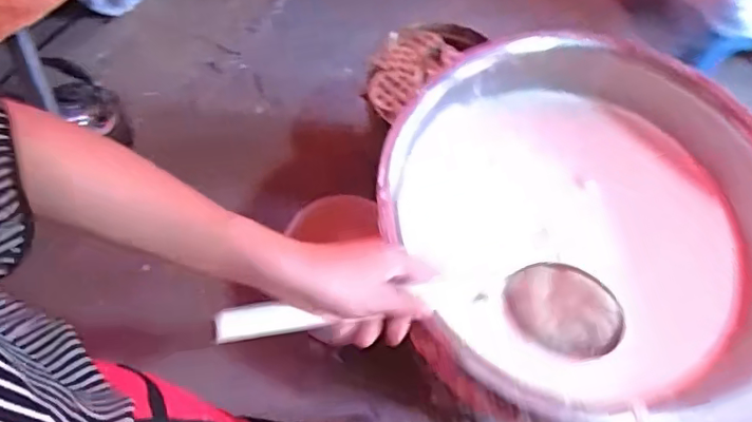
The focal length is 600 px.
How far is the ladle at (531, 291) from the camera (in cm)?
46.7
